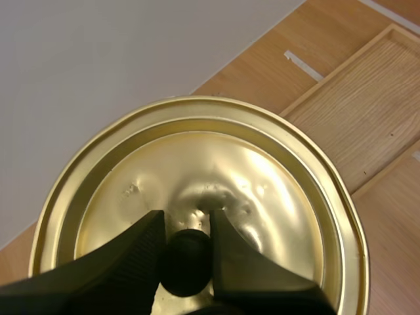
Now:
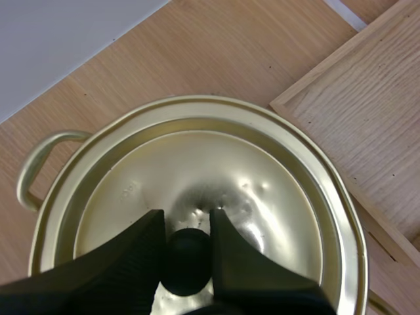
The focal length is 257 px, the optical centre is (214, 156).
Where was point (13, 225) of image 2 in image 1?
hidden
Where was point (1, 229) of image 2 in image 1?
hidden
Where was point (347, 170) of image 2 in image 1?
hidden
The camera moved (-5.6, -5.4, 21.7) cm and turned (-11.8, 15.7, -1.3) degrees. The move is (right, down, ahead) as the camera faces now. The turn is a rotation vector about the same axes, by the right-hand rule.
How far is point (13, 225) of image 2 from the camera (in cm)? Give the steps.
Same point in image 1: hidden, so can't triangulate
Depth ≈ 21.2 cm
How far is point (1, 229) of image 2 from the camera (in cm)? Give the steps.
Same point in image 1: hidden, so can't triangulate
Depth ≈ 21.2 cm
